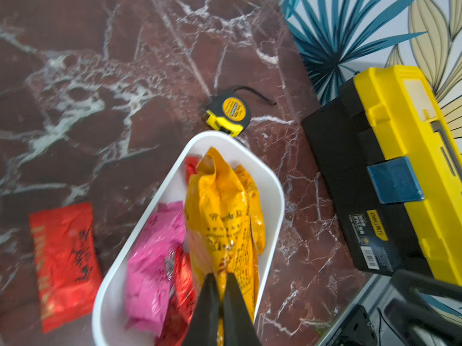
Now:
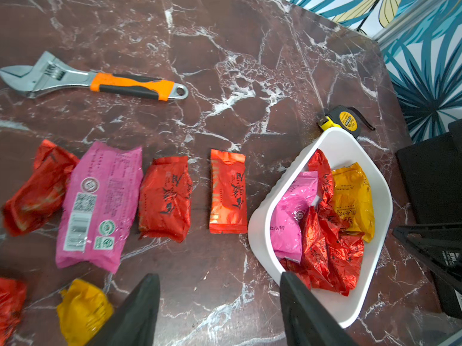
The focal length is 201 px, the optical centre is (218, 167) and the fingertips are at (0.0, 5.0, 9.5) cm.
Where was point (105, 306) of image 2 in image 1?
out of view
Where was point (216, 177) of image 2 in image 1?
[41, 252]
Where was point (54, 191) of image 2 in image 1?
out of view
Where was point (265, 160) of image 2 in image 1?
[130, 191]
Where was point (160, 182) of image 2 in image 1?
out of view
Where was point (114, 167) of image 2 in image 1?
out of view
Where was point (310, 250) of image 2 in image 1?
[185, 301]
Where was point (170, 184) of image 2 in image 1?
out of view
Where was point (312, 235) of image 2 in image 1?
[182, 284]
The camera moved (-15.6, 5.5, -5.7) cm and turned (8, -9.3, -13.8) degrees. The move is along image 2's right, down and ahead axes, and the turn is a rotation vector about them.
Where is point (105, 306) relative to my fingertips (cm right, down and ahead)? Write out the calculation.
Match in image 1: out of view, so can't triangulate
Depth by eye ≈ 17.1 cm
Right of the camera ≈ -9.7 cm
Down from the camera ≈ 11.2 cm
From the fingertips = (right, down, depth) - fingertips = (-9.7, 11.2, 17.1) - (0.0, 5.0, 9.5) = (-9.7, 6.2, 7.6) cm
Would the fingertips close on that exact spot? no
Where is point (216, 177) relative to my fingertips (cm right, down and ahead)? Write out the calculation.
Match in image 1: (41, 252)
Lens distortion: small
Corrected for the turn = (41, 252) rotated by (-8, 9.3, 13.8) degrees = (68, 235)
Parallax in x = 68 - 216 = -148 px
Pixels from centre = 68 - 218 = -150 px
Depth = (focal length × move right - pixels from centre × move ahead) / parallax = (201 × (-15.6) - (-150) × (-5.7)) / (-148) = (-3135.6 - 855) / (-148) = -3990.6 / (-148) = 27.0 cm
Right of the camera = (x - centre x) × depth / focal length = (216 - 218) × 27.0 / 201 = -0.3 cm
Down from the camera = (y - centre y) × depth / focal length = (177 - 167) × 27.0 / 201 = 1.3 cm
From the fingertips = (right, down, depth) - fingertips = (-0.3, 1.3, 27.0) - (0.0, 5.0, 9.5) = (-0.3, -3.7, 17.5) cm
Would the fingertips close on that exact spot? no
